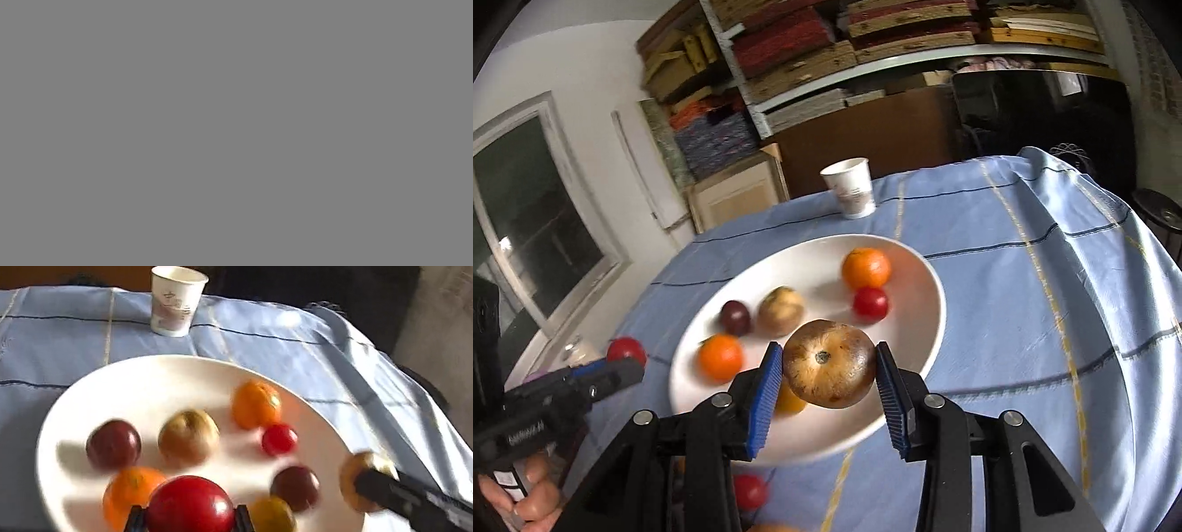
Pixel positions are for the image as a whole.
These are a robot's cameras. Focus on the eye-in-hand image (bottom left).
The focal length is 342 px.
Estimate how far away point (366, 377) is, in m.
0.481
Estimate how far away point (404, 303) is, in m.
1.317
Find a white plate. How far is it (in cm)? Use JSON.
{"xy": [77, 422], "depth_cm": 26.3}
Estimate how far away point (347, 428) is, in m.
0.378
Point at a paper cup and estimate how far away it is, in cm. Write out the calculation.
Location: (176, 300)
Edge pixels: (151, 301), (200, 301)
Apparent size = 200 - 151 = 49 px
Actual size ~ 6.3 cm
Distance = focal length * actual size / apparent size = 342 * 6.3 / 49 = 44.0 cm
